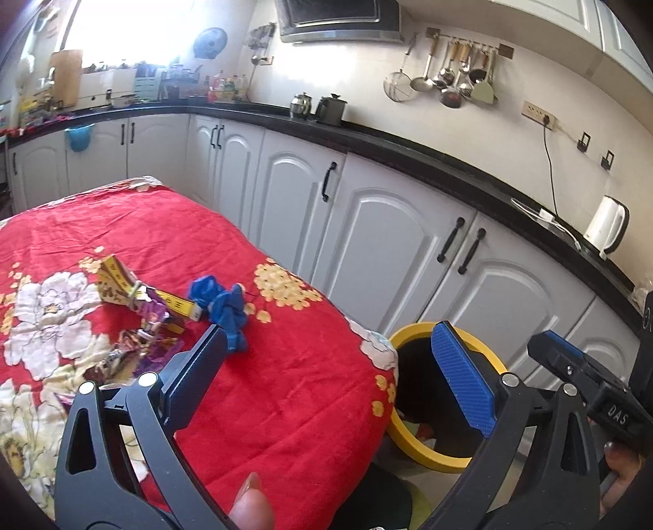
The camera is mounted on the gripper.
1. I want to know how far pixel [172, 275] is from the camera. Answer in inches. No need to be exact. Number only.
11
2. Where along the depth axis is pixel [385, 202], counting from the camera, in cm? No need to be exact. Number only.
65
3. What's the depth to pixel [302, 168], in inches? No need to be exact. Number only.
32
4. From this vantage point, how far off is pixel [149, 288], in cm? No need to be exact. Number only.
20
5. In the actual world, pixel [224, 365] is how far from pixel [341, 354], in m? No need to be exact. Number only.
0.12
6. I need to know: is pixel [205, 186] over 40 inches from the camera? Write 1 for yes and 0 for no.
1
